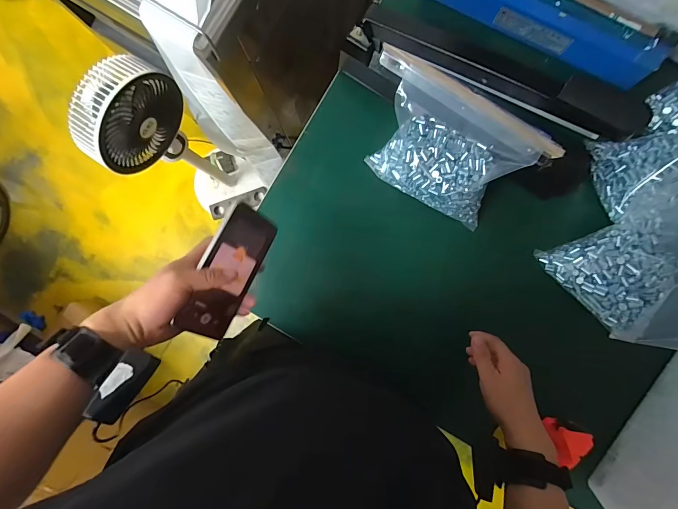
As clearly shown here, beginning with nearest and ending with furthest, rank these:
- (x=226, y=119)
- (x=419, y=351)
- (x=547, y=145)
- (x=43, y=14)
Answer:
(x=547, y=145) → (x=419, y=351) → (x=226, y=119) → (x=43, y=14)

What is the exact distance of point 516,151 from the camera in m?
0.56

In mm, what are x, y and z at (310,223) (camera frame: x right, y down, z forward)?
(-54, -59, 696)

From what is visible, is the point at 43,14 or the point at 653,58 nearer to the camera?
the point at 653,58

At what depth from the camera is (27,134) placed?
1.39m

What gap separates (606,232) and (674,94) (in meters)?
0.25

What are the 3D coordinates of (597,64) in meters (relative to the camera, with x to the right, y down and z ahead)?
(0.428, -0.315, 0.604)

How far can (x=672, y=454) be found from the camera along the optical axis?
20.34 inches

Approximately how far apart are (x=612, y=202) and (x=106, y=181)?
4.969ft

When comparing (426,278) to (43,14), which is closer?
(426,278)

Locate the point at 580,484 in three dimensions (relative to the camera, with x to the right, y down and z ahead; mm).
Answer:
(431, 410, 650)

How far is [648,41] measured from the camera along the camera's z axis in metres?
0.55

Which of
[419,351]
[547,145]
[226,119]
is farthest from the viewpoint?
[226,119]

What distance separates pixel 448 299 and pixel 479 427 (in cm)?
19.9

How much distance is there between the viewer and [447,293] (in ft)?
2.05

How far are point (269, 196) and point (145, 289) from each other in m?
0.33

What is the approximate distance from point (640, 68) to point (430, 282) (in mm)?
473

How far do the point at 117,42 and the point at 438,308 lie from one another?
0.89 m

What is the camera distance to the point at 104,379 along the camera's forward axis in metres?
0.34

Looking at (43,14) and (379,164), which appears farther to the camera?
(43,14)

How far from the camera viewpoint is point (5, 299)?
4.364 feet

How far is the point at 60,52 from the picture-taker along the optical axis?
4.454ft

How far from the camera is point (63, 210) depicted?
137.4 cm
